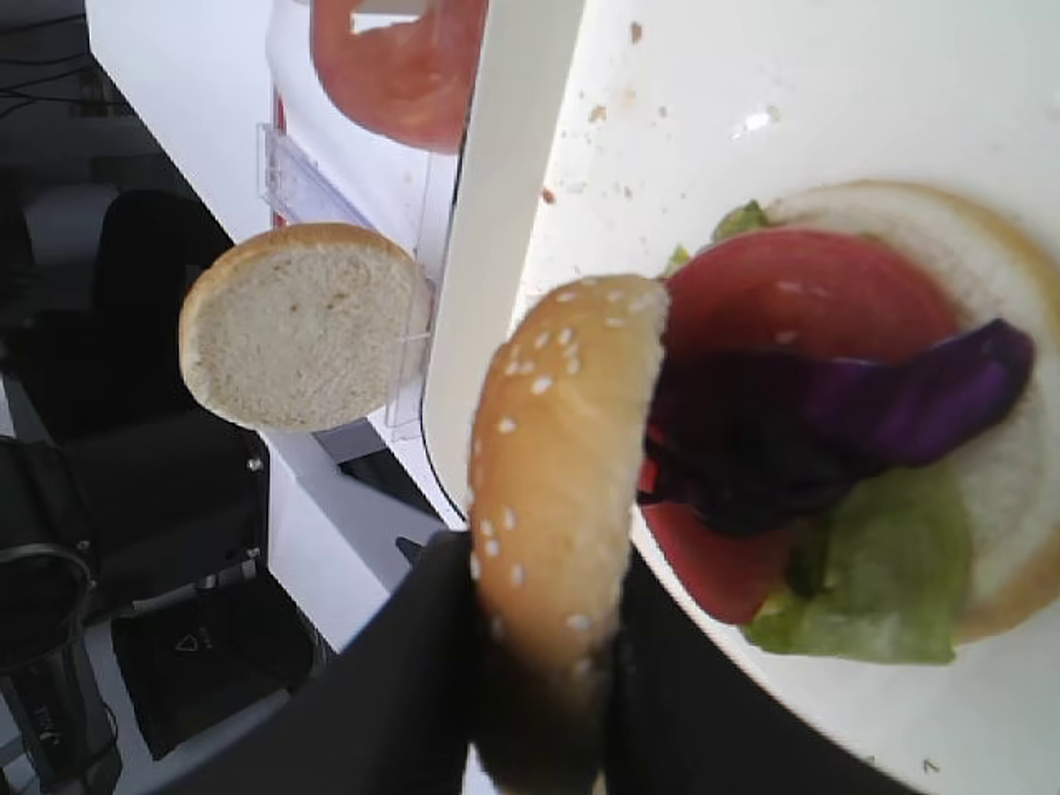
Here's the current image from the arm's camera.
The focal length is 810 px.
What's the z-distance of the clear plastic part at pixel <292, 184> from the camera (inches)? Roughly 14.7 in from the viewpoint.
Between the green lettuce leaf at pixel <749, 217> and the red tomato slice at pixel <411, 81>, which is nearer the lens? The green lettuce leaf, by the look of it.
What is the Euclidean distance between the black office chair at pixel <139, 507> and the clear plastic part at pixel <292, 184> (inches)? approx 7.1 in
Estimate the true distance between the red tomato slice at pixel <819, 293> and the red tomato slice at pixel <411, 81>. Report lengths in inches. It comes to 5.6 in.
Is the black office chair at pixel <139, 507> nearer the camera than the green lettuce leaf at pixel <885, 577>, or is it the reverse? Should be the green lettuce leaf.
